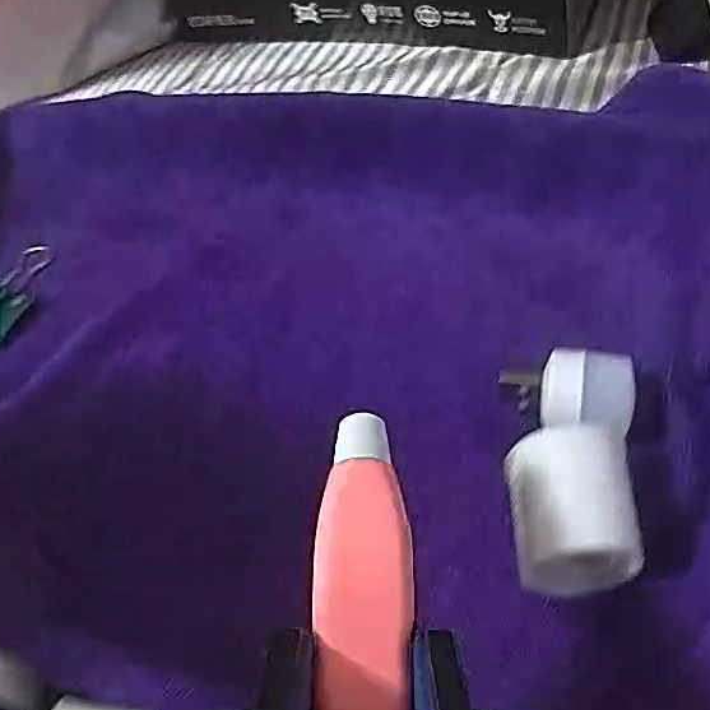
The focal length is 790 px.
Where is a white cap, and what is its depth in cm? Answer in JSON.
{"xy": [574, 513], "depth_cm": 16.8}
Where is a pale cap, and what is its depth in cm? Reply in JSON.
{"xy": [362, 440], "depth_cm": 13.9}
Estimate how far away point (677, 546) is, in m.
0.184
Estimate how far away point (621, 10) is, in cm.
33.7
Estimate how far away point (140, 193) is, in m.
0.300
